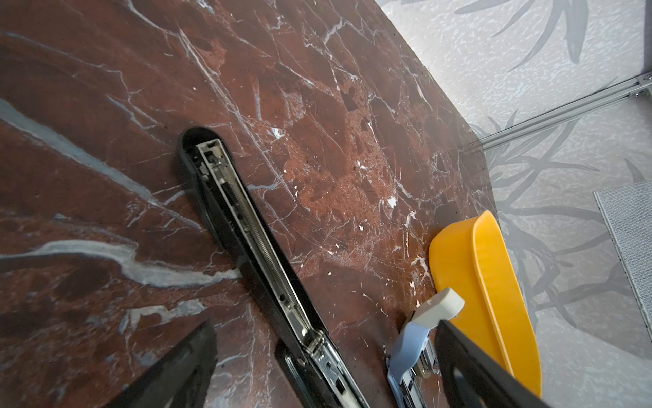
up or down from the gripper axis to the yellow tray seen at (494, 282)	Down
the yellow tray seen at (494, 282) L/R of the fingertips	Right
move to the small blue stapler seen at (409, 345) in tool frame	69 millimeters to the right, 89 millimeters down, 53 millimeters forward
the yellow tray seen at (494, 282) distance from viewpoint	390 millimeters
